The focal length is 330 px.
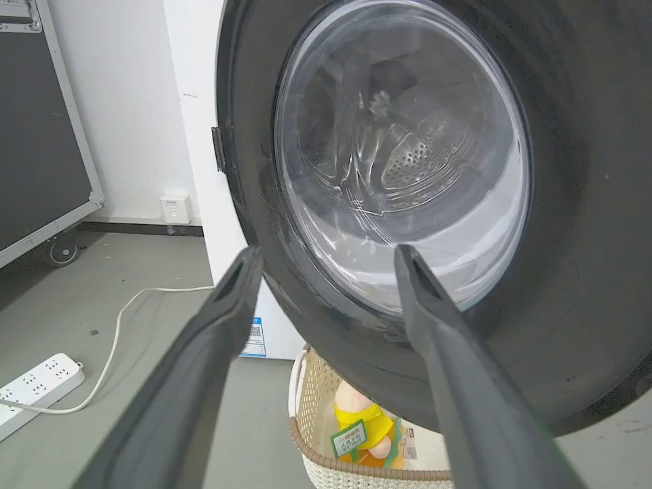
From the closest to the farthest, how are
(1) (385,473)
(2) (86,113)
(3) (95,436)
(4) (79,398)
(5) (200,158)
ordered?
(1) (385,473)
(5) (200,158)
(3) (95,436)
(4) (79,398)
(2) (86,113)

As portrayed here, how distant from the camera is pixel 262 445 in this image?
0.574 meters

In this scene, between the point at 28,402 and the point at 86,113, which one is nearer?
the point at 28,402

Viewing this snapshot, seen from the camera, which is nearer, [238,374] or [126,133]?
[238,374]

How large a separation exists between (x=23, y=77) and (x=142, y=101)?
0.936ft

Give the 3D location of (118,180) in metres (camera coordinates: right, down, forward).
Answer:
(-0.722, -0.220, 1.150)

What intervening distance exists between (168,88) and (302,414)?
96.4 centimetres

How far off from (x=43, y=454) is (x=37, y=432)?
2.23 inches

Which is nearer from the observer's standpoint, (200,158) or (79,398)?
(200,158)

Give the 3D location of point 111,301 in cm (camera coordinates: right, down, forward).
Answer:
(-59.3, 15.9, 92.3)

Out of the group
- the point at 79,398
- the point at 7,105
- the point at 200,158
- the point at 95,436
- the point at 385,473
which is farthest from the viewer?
the point at 7,105

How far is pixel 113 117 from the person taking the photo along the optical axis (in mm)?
1038

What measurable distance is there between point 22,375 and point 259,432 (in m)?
0.518

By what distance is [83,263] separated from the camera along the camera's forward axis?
1.102 metres

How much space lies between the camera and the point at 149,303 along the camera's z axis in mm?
912

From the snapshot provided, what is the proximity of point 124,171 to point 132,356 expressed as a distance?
675 mm

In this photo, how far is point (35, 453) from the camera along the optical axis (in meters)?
0.569

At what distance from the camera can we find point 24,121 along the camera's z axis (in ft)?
2.800

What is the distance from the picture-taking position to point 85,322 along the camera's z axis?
0.855 m

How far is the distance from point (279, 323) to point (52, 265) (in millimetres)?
932

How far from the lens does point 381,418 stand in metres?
0.478

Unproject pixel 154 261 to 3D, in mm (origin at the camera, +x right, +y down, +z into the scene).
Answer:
(-567, 56, 1103)

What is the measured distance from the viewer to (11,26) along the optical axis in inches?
30.94
